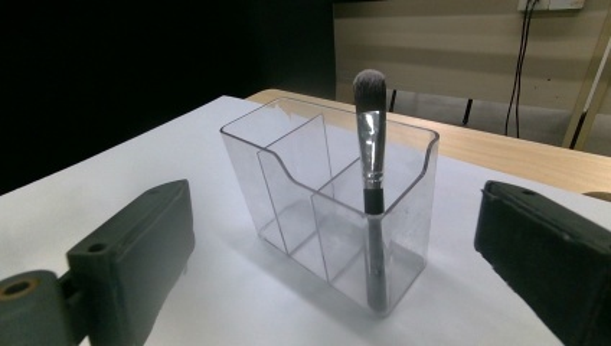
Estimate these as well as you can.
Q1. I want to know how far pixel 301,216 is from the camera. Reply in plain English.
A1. The range from the camera to pixel 301,216 is 0.187 metres.

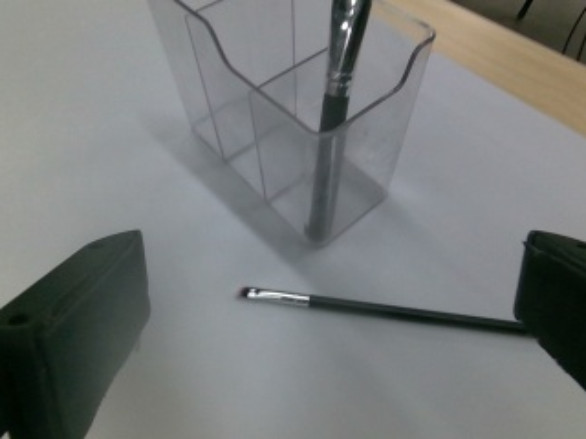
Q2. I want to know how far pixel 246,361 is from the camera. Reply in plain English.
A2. The range from the camera to pixel 246,361 is 0.182 metres.

